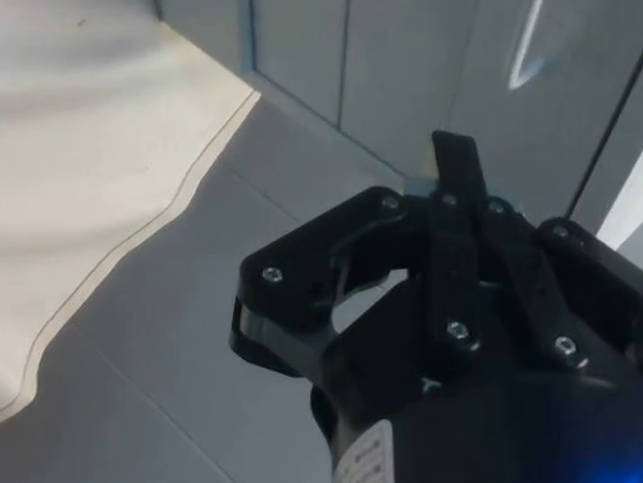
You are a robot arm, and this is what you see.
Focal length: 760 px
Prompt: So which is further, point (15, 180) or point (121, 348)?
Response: Point (121, 348)

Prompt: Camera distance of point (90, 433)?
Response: 1.33 m

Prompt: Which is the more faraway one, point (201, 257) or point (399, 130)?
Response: Point (201, 257)

